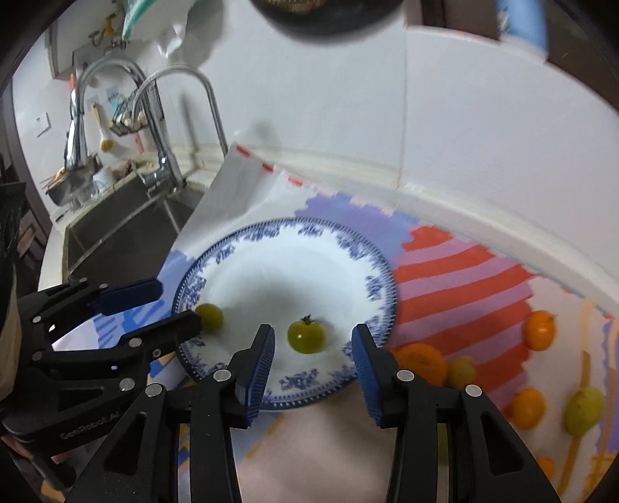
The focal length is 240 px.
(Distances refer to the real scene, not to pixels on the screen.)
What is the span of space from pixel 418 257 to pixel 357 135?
17.1cm

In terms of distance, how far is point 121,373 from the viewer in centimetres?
7.1

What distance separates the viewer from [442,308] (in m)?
0.199

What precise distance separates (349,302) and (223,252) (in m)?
0.156

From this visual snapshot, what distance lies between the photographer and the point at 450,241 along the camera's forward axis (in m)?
0.252

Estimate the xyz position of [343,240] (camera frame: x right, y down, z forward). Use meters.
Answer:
(0.034, -0.028, 0.261)

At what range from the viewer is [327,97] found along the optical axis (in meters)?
0.252

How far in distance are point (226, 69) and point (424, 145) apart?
353 mm

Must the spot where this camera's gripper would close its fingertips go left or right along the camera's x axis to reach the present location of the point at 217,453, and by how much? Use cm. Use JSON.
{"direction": "left", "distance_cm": 2.5}

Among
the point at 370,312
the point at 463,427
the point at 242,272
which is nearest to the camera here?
the point at 463,427

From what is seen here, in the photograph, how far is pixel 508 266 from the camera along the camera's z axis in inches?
8.37

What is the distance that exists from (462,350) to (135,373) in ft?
0.752

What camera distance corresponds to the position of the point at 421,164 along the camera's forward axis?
244mm

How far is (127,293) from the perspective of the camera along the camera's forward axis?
0.127 meters

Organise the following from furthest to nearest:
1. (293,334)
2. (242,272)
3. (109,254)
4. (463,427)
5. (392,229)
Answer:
1. (109,254)
2. (392,229)
3. (242,272)
4. (293,334)
5. (463,427)

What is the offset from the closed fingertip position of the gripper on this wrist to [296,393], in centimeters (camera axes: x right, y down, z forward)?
(-1.2, 5.4, 2.3)

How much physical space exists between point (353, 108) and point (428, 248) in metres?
0.194

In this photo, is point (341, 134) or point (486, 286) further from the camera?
point (341, 134)

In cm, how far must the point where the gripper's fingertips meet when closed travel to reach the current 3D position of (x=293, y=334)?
4.9

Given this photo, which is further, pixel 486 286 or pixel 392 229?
pixel 392 229

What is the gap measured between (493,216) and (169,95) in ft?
2.432

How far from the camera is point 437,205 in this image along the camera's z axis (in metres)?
0.251

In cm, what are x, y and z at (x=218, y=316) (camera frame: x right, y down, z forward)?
(-8.3, 4.4, 19.5)

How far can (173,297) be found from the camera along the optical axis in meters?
0.239

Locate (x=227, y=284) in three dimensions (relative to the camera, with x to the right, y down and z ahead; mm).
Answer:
(-91, 19, 241)

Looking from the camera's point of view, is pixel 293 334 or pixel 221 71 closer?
pixel 293 334

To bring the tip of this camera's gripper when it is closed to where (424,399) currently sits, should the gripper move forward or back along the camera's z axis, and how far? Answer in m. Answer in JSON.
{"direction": "back", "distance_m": 0.067}
